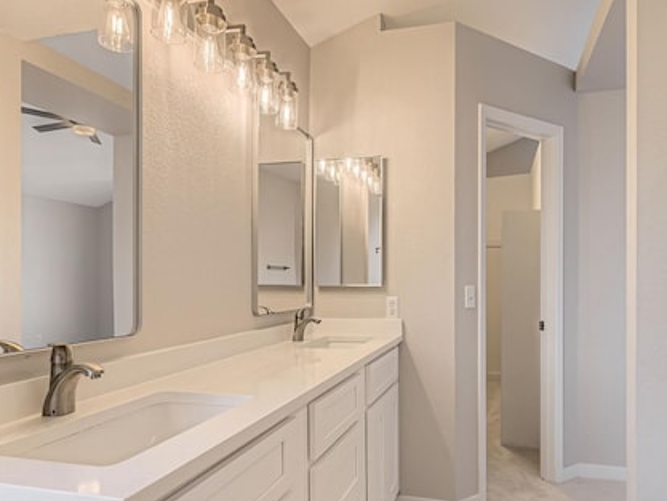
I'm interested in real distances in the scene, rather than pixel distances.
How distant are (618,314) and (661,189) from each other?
138cm

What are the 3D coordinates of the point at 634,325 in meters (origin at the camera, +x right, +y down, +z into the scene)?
(1.07, 0.27, 1.58)

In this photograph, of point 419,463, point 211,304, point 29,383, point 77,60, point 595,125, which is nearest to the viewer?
point 29,383

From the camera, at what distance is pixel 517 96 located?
260 centimetres

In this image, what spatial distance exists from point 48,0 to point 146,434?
105cm

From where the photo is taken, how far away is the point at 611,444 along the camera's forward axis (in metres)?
2.62

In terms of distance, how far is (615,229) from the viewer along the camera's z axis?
2.68 metres

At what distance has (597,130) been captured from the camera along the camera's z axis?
108 inches

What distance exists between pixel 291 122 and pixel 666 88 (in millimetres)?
1489

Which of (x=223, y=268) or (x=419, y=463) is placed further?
(x=419, y=463)

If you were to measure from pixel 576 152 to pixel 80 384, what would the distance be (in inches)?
108

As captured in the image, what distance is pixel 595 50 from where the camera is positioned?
232 cm

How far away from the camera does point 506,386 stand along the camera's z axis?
3293 mm

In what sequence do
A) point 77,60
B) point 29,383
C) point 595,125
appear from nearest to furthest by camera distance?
point 29,383 → point 77,60 → point 595,125

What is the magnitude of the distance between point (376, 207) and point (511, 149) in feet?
11.9

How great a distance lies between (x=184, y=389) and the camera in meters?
1.30

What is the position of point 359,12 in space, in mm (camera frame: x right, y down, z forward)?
(145, -1196, 2490)

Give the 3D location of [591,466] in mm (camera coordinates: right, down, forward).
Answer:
(1560, 1308, 2648)

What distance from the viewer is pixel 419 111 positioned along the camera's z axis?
245 cm

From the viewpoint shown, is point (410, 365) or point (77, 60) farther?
point (410, 365)

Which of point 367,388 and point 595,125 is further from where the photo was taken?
point 595,125

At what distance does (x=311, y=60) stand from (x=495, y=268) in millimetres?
3857

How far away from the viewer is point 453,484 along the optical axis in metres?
2.25
